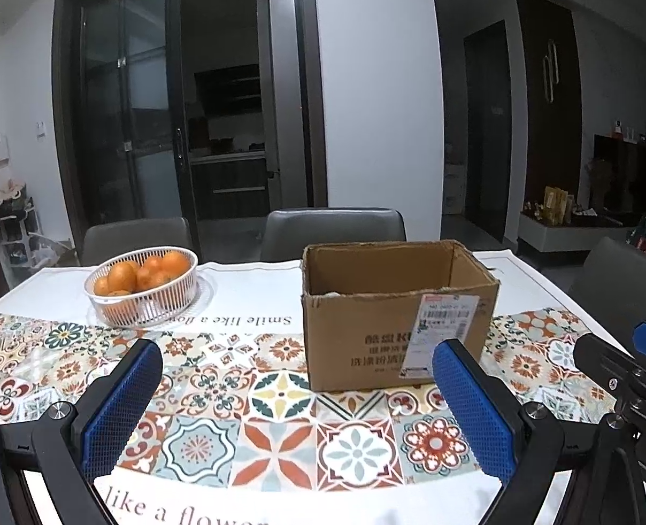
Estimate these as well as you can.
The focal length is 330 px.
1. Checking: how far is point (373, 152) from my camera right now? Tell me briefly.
Roughly 1.49 m from the viewpoint.
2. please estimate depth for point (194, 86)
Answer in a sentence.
The depth is 3.15 m.
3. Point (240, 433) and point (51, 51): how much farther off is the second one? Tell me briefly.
About 0.78 m.
